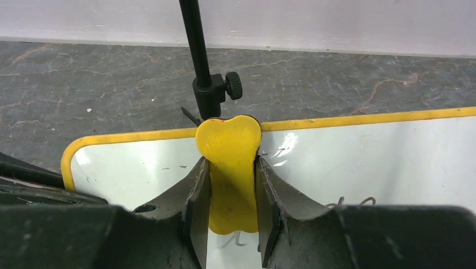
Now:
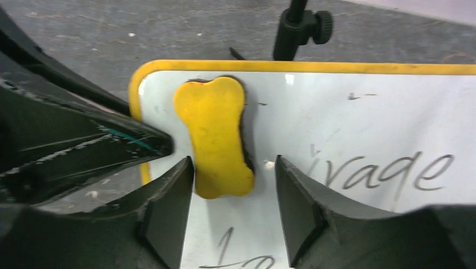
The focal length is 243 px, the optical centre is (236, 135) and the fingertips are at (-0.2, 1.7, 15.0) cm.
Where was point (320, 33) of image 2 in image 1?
[231, 91]
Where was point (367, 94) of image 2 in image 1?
[277, 149]
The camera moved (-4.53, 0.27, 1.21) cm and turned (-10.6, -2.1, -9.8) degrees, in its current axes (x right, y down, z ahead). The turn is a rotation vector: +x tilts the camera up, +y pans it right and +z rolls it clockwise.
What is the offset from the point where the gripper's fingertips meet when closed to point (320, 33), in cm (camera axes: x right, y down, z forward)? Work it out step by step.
In image 1: (231, 91)
Lens distortion: small
With the camera's turn undone = (231, 91) rotated by (10.6, 2.1, 9.8) degrees = (252, 43)
Shift in x = 252 − 320 = -68 px
Pixels from centre = 252 − 236 = 16 px
Depth = (focal length × move right − pixels from centre × move ahead) / shift = (243 × (-4.53) − 16 × 1.21) / (-68) = (-1100.79 − 19.36) / (-68) = -1120.15 / (-68) = 16.5 cm
Right of the camera = (x − centre x) × depth / focal length = (320 − 236) × 16.5 / 243 = 5.7 cm
Down from the camera = (y − centre y) × depth / focal length = (33 − 135) × 16.5 / 243 = -6.9 cm
Offset = (right, down, depth) − fingertips = (5.7, -6.9, 16.5) − (-0.2, 1.7, 15.0) = (5.9, -8.6, 1.5) cm
Would closing now pinch that exact spot? no
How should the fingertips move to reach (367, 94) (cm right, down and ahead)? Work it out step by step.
In image 1: (277, 149)
Lens distortion: small
With the camera's turn undone = (277, 149) rotated by (10.6, 2.1, 9.8) degrees = (287, 112)
Shift in x = 287 − 367 = -80 px
Pixels from centre = 287 − 236 = 51 px
Depth = (focal length × move right − pixels from centre × move ahead) / shift = (243 × (-4.53) − 51 × 1.21) / (-80) = (-1100.79 − 61.71) / (-80) = -1162.5 / (-80) = 14.5 cm
Right of the camera = (x − centre x) × depth / focal length = (367 − 236) × 14.5 / 243 = 7.8 cm
Down from the camera = (y − centre y) × depth / focal length = (94 − 135) × 14.5 / 243 = -2.4 cm
Offset = (right, down, depth) − fingertips = (7.8, -2.4, 14.5) − (-0.2, 1.7, 15.0) = (8.0, -4.1, -0.5) cm
Would closing now pinch that exact spot? no
